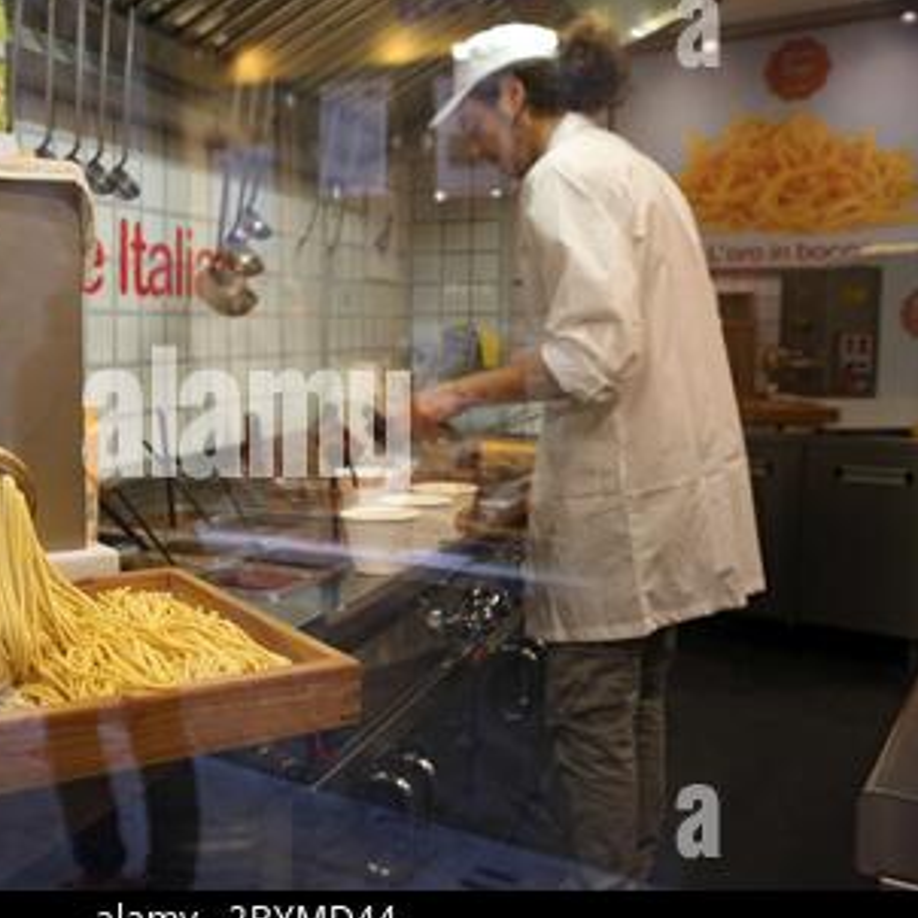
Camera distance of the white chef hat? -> About 7.8 ft.
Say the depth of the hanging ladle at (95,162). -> About 8.2 ft.
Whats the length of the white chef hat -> About 0.8 ft.
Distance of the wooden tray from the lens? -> About 4.4 ft.
